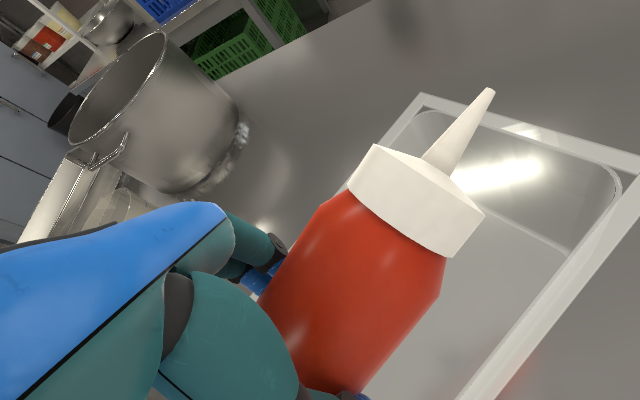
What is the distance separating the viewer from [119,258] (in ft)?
0.23

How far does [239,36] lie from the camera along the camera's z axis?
5.076ft

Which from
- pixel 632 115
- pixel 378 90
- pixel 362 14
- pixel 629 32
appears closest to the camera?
pixel 632 115

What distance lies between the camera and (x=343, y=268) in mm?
115

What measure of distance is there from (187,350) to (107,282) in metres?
0.02

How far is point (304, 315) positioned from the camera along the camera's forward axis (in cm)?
12.1

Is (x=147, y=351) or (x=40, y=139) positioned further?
(x=40, y=139)

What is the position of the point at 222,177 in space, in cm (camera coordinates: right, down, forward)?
(-19.8, -4.6, 66.6)

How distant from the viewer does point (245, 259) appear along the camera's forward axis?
154mm

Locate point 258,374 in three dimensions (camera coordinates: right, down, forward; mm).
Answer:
(-15, 43, 81)

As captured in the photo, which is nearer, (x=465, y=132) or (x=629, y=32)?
(x=465, y=132)

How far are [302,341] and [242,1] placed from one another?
1.55 metres

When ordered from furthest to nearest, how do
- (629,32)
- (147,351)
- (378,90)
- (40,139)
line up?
(40,139), (378,90), (629,32), (147,351)

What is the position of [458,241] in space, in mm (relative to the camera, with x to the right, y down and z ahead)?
(50, 15, 119)

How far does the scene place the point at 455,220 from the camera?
11.2 centimetres

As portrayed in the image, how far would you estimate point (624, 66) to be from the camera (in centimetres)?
36.0

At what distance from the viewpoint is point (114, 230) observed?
0.273ft

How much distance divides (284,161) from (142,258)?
1.705 feet

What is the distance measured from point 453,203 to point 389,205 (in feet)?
0.07

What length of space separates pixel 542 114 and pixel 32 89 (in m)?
2.96

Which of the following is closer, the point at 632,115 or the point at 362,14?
the point at 632,115

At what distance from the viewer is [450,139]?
0.411 feet

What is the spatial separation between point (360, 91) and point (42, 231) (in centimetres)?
103.5
